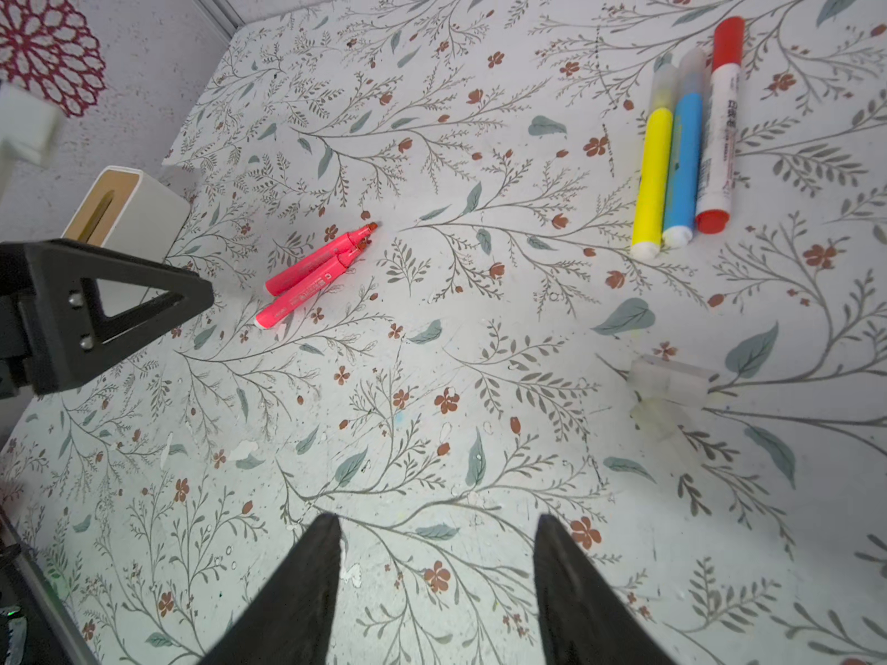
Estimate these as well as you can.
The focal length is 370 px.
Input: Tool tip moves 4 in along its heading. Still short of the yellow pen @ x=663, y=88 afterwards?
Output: Yes
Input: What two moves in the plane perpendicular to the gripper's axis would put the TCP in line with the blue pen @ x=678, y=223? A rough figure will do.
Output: Right by 14 cm, up by 4 cm
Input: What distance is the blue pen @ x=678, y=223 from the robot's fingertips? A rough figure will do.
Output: Around 21 cm
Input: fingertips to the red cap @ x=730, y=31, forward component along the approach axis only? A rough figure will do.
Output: Around 23 cm
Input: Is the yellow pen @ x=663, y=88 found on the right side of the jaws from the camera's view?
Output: Yes
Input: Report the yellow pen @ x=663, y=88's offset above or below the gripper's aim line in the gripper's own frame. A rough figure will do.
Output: Up by 11 cm
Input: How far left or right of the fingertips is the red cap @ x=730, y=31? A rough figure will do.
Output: Right by 19 cm
